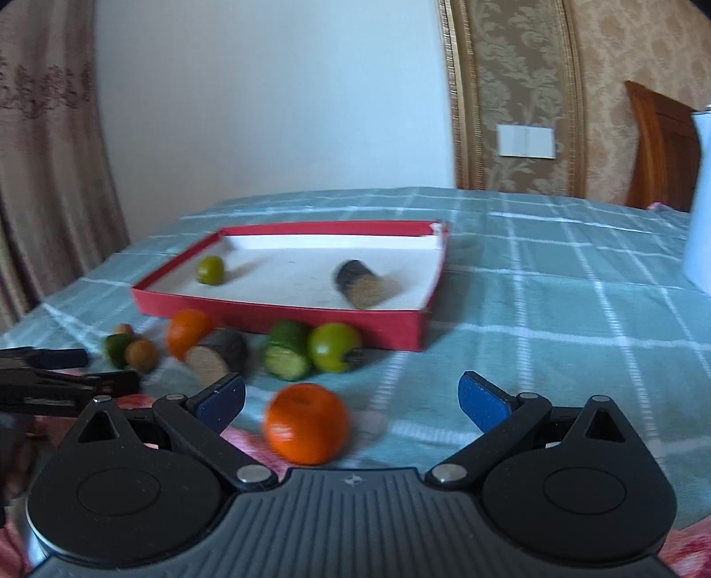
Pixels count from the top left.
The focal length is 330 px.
Quick one: pixel (429, 232) nearer the lens than pixel (610, 142)?
Yes
Do you think pixel (151, 131) or pixel (230, 292) is closer to the camera?
pixel (230, 292)
Give an estimate of the distance between pixel (230, 292) and pixel (151, 131). Answer in inches. Digits only.
38.8
Could you tell me how far apart pixel (375, 105) and pixel (610, 142) really are? Answer in inches. Digits only.
29.8
Estimate, in the real 3D scene, the distance from pixel (386, 69) to pixel (422, 129). Answer in inches. Digits only.
8.1
Distance from camera to pixel (375, 105): does it exceed 73 inches?
No
Please tell me the depth of pixel (386, 69) as seen from the camera. Answer in inches. Digits only.
30.2
What's the depth of pixel (422, 129) in this frame? Answer in inches. Digits only.
33.2
